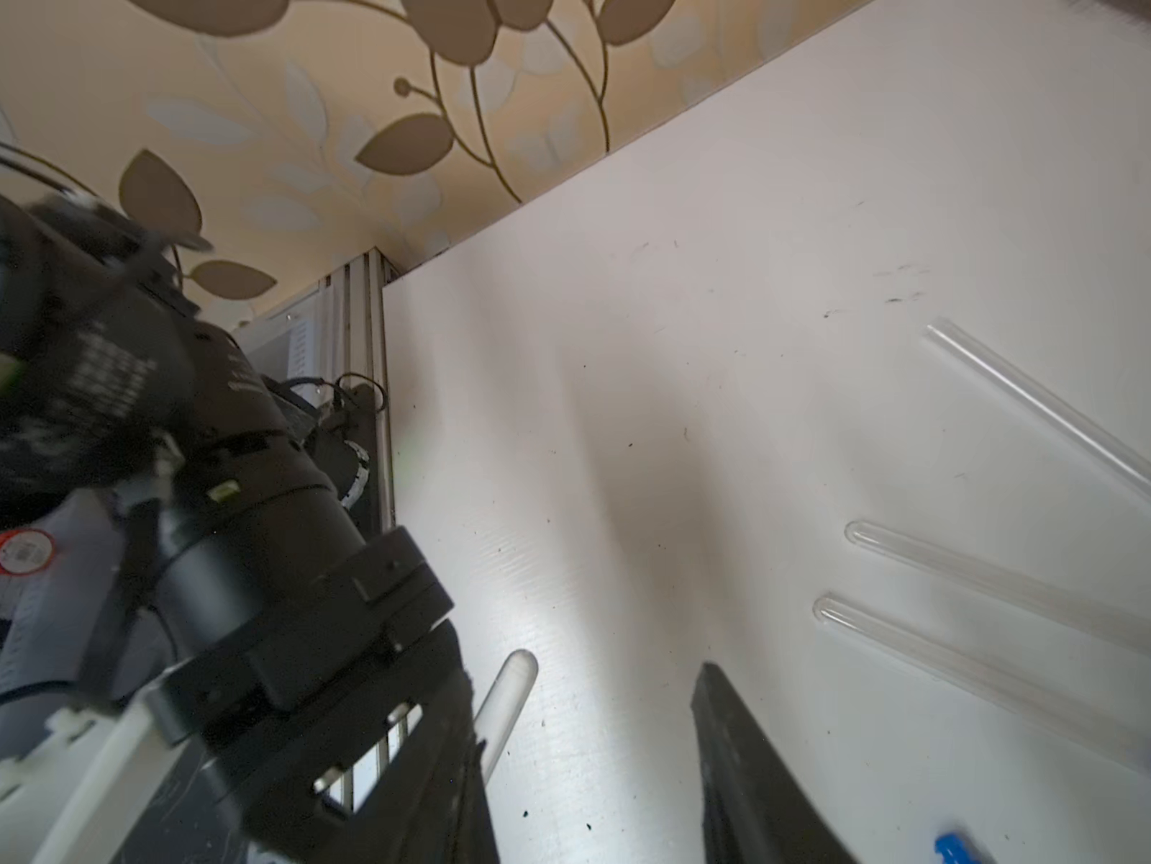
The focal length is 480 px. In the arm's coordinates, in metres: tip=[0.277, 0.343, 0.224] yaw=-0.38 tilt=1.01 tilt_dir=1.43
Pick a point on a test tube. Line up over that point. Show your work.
Test tube: at (962, 346)
Where the gripper would land: (707, 708)
Error right in the image ~ 0.179 m
Error up in the image ~ 0.187 m
Image right, in the arm's axes = (cos(yaw), sin(yaw)) = (cos(-0.38), sin(-0.38)) = (0.929, -0.371)
Image up, in the arm's axes = (-sin(yaw), cos(yaw)) = (0.371, 0.929)
Move = error right * image right + error up * image up = 0.179 * (0.929, -0.371) + 0.187 * (0.371, 0.929) = (0.236, 0.107) m
New position = tip + move = (0.277, 0.343) + (0.236, 0.107) = (0.513, 0.450) m
Length of the move = sqrt(0.236**2 + 0.107**2) = 0.259 m
Lined up already (within 0.02 m)? 0.259 >= 0.02, so no
